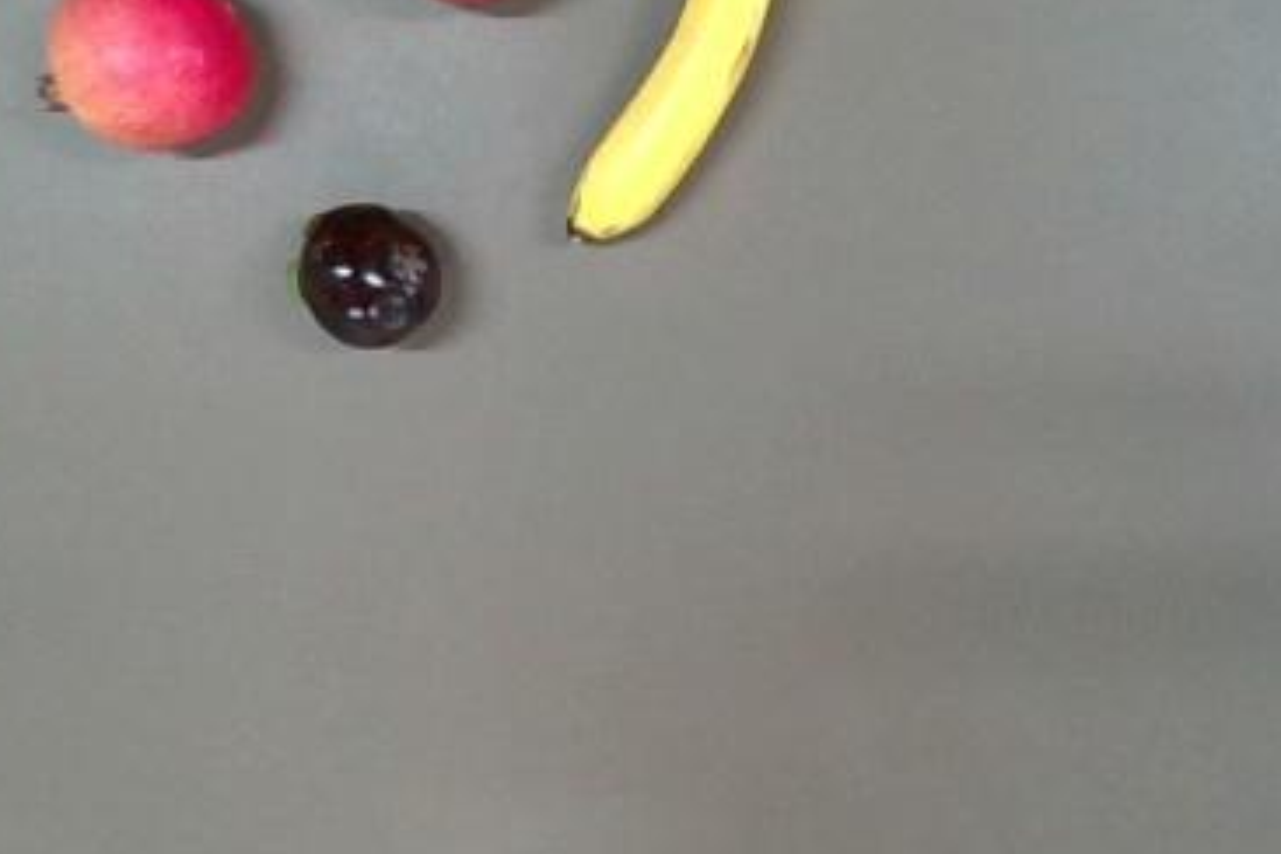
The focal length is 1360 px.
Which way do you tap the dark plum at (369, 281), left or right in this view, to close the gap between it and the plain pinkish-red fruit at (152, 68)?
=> left
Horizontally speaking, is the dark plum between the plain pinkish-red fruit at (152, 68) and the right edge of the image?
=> yes
